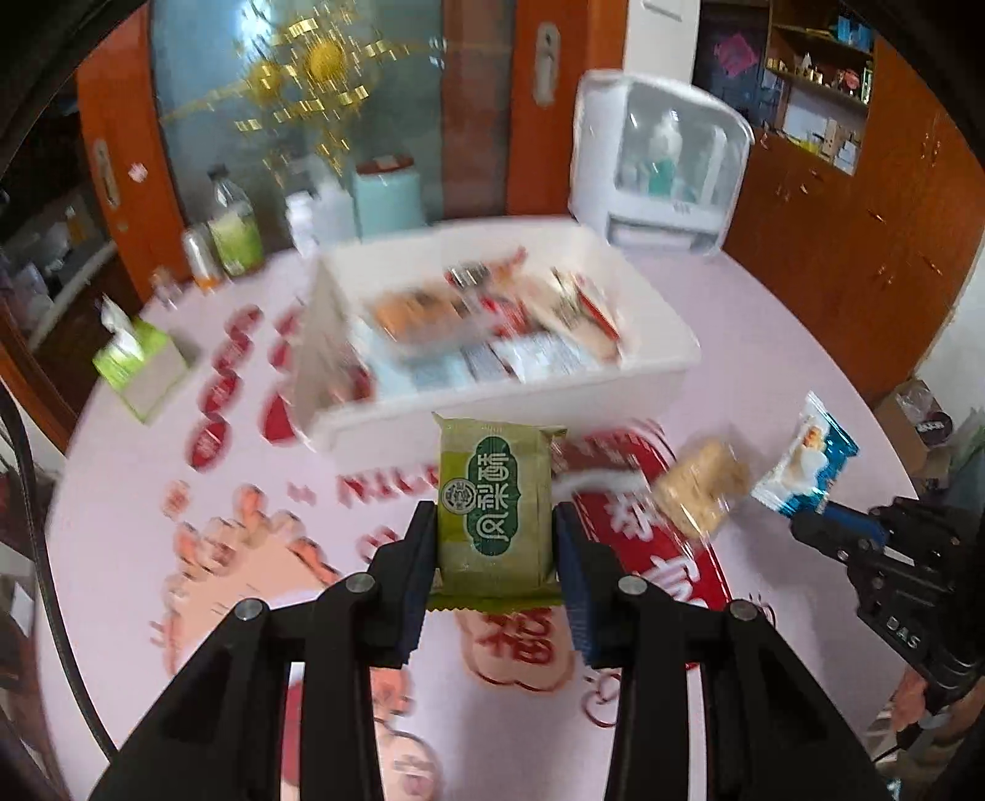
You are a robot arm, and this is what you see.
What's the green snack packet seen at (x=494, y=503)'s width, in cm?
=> 3.4 centimeters
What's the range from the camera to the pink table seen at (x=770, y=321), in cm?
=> 46.6 centimeters
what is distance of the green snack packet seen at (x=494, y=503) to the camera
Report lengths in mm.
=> 114 millimeters
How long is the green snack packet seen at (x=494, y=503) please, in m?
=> 0.060 meters
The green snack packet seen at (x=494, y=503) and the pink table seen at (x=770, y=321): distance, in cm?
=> 59.4 centimeters
